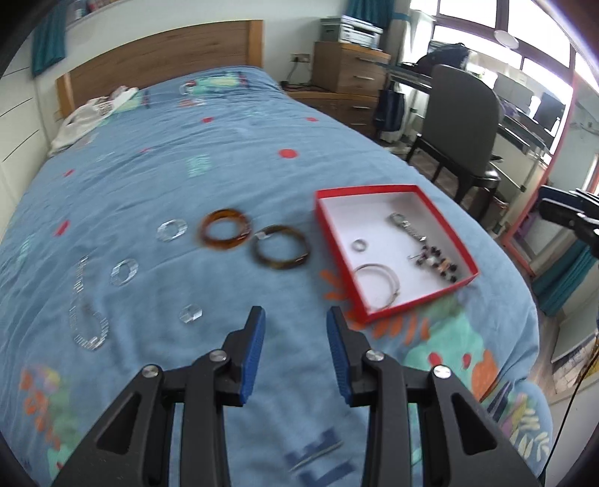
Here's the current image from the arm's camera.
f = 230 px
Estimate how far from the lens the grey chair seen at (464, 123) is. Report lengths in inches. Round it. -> 27 inches from the camera.
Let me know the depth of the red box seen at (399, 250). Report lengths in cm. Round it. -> Roughly 33 centimetres from the viewpoint.
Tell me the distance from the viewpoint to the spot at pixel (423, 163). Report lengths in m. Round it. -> About 1.66 metres from the camera.
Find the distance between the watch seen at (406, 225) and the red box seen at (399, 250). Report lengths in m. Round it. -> Close to 0.06 metres.
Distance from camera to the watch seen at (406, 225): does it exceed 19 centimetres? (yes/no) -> Yes
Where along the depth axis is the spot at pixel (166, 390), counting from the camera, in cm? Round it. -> It's 6 centimetres away.
